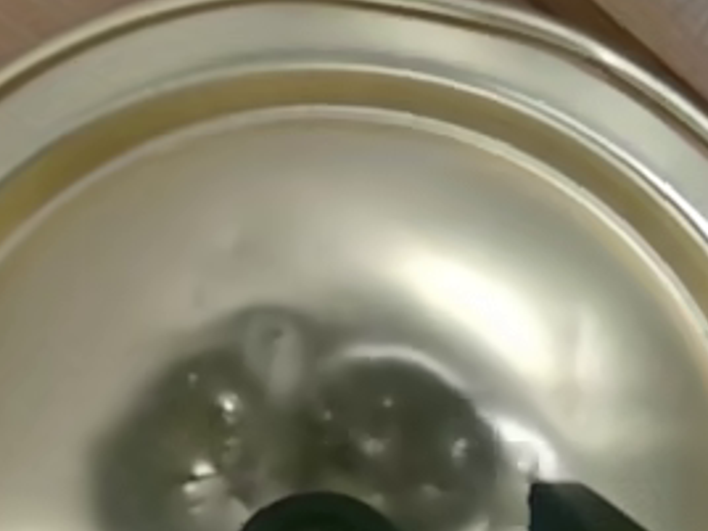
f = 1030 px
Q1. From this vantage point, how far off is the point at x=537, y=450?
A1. 147 millimeters.

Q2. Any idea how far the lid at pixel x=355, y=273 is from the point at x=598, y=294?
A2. 35 millimeters.

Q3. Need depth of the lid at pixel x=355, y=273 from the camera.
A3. 149 millimeters.

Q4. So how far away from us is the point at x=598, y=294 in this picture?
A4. 150 millimeters.

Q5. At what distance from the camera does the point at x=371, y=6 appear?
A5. 144 millimeters.

